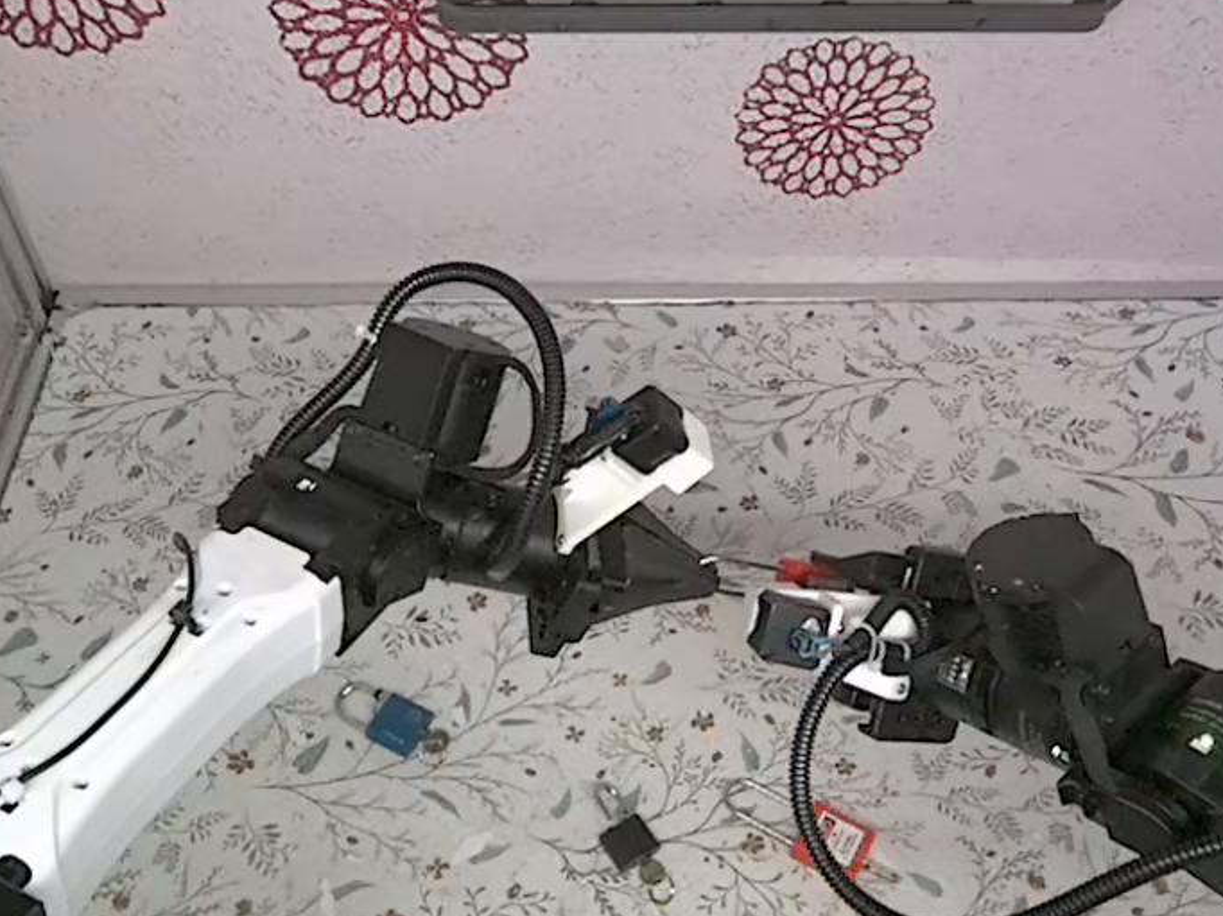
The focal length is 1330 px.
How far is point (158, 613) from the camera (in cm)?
53.2
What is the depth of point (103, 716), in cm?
48.8
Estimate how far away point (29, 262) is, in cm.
122.2
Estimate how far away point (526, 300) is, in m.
0.621
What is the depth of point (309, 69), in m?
1.100
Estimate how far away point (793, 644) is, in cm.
63.5
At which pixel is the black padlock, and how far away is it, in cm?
(630, 838), 90.7 cm
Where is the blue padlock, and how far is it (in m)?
(400, 725), 0.957 m
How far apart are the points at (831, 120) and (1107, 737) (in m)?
0.696
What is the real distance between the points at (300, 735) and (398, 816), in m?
0.097
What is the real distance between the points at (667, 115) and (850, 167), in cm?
17.7
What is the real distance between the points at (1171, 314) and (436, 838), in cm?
80.9
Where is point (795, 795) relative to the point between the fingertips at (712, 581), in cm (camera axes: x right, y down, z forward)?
2.9, 8.5, -12.3
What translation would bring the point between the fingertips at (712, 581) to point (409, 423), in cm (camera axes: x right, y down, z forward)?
-15.2, -8.8, -11.4
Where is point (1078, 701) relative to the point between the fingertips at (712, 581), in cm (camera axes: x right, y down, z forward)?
14.3, 3.0, -17.4
